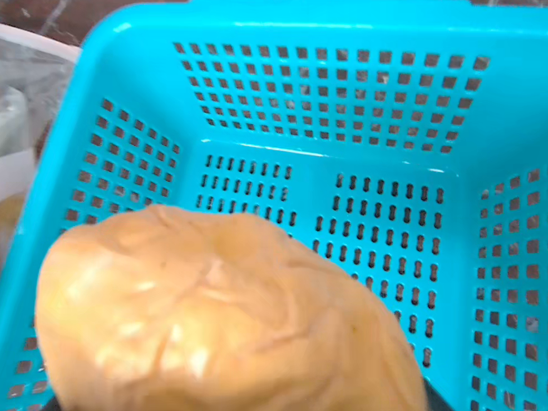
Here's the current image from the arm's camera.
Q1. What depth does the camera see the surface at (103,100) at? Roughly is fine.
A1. 8in

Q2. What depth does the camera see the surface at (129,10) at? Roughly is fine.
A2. 8in

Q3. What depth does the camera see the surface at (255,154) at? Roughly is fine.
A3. 11in

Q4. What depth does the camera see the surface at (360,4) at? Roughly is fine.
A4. 7in

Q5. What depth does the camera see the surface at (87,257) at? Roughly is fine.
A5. 3in

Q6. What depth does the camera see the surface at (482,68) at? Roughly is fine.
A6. 7in

